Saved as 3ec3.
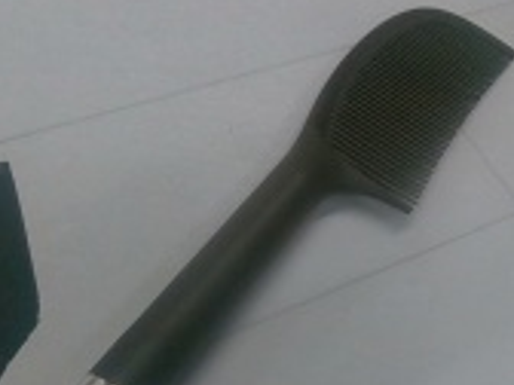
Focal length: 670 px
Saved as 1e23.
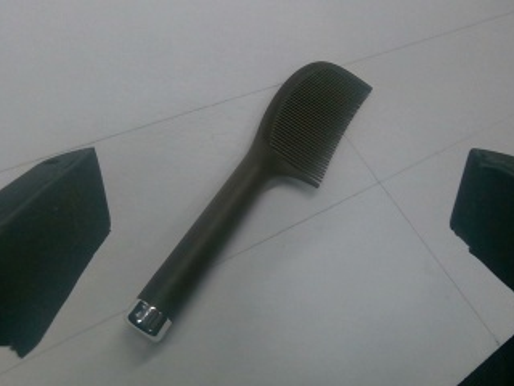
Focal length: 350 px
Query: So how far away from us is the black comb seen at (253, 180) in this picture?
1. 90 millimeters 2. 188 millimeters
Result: 2
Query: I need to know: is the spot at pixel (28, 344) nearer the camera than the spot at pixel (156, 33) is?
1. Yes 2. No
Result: 1
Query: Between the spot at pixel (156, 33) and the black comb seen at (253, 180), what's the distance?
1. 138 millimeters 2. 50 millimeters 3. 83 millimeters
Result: 1
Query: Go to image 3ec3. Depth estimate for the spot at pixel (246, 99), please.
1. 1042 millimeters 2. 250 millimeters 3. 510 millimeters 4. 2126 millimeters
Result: 2
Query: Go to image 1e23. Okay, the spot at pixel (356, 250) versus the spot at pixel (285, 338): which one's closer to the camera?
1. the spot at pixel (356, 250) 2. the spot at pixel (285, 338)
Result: 2
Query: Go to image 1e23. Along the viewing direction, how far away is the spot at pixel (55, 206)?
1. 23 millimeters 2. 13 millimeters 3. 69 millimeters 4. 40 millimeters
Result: 3
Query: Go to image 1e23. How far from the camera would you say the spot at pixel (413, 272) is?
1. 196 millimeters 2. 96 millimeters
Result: 1
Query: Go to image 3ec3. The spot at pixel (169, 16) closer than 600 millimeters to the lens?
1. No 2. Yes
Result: 2
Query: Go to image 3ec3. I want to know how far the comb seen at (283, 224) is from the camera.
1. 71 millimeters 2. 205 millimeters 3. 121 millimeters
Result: 2
